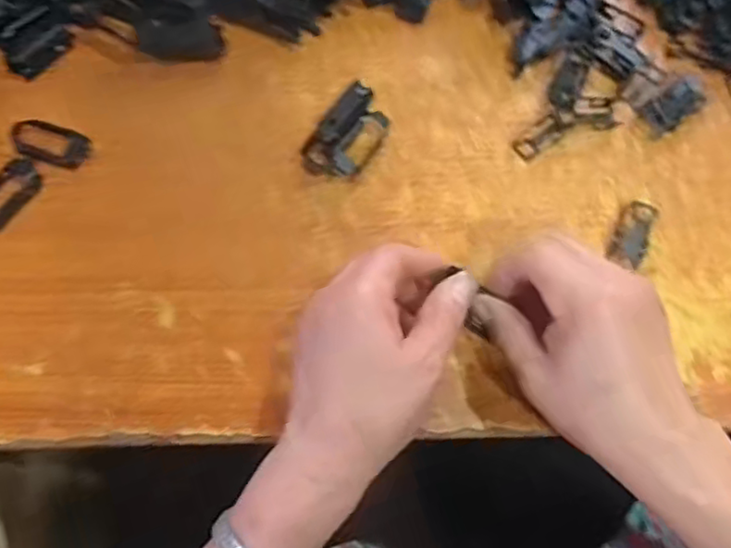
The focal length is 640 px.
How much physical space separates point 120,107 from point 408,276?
0.743 feet

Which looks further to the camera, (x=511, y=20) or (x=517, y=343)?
(x=511, y=20)

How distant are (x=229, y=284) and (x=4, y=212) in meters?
0.142

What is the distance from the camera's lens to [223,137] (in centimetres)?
41.6

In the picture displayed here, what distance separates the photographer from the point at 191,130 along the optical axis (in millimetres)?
416

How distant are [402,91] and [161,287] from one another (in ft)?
0.665

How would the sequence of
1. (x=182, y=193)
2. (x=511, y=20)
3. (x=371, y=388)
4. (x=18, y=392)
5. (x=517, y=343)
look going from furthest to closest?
(x=511, y=20) > (x=182, y=193) > (x=18, y=392) > (x=517, y=343) > (x=371, y=388)

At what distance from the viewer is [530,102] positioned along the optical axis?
1.406 ft

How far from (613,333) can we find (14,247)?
339 mm

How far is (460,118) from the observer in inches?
16.68

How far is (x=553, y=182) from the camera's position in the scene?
411mm

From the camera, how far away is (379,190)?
0.405 m

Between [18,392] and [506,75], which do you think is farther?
[506,75]

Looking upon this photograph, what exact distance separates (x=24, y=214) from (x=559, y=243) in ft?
1.028

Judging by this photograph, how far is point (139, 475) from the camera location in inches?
21.26

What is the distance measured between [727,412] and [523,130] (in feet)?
0.692

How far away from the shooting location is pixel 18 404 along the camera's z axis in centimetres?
35.5

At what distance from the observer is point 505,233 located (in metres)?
0.400

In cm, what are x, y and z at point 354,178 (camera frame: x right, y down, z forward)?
(-0.7, -6.1, 40.4)

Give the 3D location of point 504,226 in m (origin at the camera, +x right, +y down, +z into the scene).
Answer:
(0.088, -0.030, 0.401)

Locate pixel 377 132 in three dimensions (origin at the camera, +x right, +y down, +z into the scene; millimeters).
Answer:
(7, -91, 410)

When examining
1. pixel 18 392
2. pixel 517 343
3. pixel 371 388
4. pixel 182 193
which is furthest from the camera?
pixel 182 193
